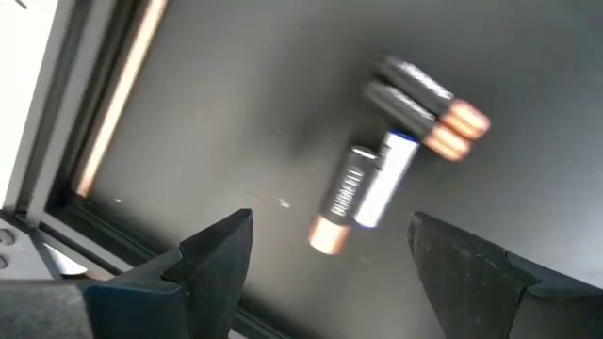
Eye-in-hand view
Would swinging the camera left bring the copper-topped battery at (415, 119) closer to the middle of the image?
no
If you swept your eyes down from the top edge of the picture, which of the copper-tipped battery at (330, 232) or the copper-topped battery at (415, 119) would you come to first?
the copper-topped battery
